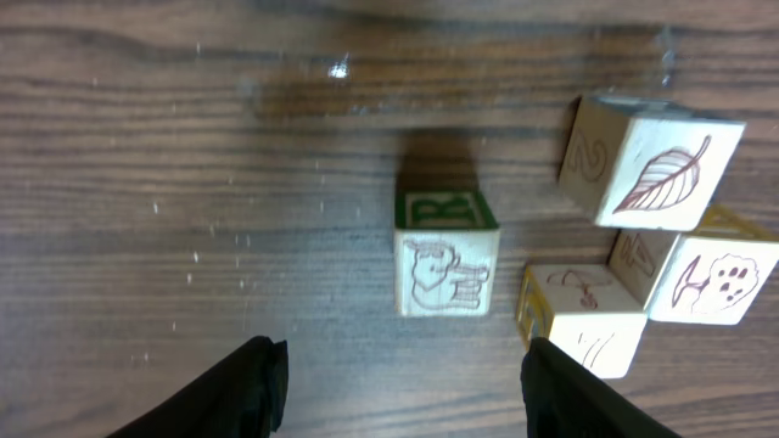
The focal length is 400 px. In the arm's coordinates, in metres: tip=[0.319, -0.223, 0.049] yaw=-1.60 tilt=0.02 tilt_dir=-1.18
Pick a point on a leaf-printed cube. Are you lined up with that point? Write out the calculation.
Leaf-printed cube: at (579, 310)
Where the gripper would land: (386, 244)
Offset right in the image ≈ 0.062 m
Offset up in the image ≈ -0.007 m
Image right, in the arm's axes = (cos(yaw), sin(yaw)) = (cos(-1.60), sin(-1.60)) = (-0.029, -1.000)
Image up, in the arm's axes = (-sin(yaw), cos(yaw)) = (1.000, -0.029)
Move = offset right × image right + offset up × image up = 0.062 × (-0.029, -1.000) + (-0.007) × (1.000, -0.029) = (-0.009, -0.062) m
New position = tip + move = (0.319, -0.223) + (-0.009, -0.062) = (0.310, -0.285) m
Length of the move = √((-0.009)² + (-0.062)²) = 0.063 m
Lined up (within 0.02 m)? 0.063 ≥ 0.02, so no
